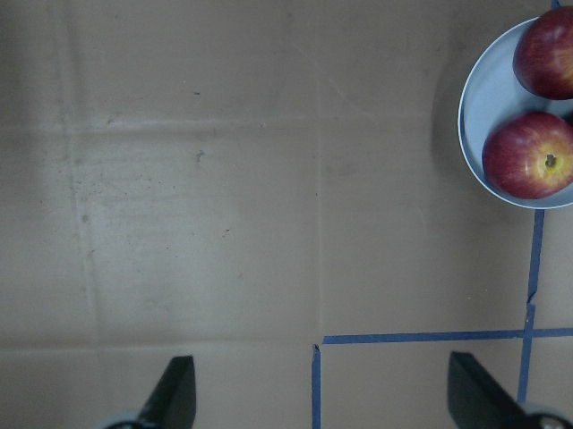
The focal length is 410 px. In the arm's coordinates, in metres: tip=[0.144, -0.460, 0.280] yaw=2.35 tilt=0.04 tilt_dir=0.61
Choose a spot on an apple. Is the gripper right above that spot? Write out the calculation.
Apple: pixel (528, 152)
Spot straight below the gripper: (302, 234)
Offset right in the picture: about 0.194 m
Offset up in the picture: about 0.081 m
Picture right, in the arm's axes = (cos(yaw), sin(yaw)) = (cos(2.35), sin(2.35)) = (-0.703, 0.711)
Picture up, in the arm's axes = (-sin(yaw), cos(yaw)) = (-0.711, -0.703)
Move = offset right * picture right + offset up * picture up = 0.194 * (-0.703, 0.711) + 0.081 * (-0.711, -0.703) = (-0.194, 0.081) m
Goal = tip + move = (0.144, -0.460) + (-0.194, 0.081) = (-0.050, -0.379) m
Length of the move = sqrt((-0.194)^2 + 0.081^2) = 0.210 m
Lined up (within 0.02 m)? 0.210 >= 0.02, so no
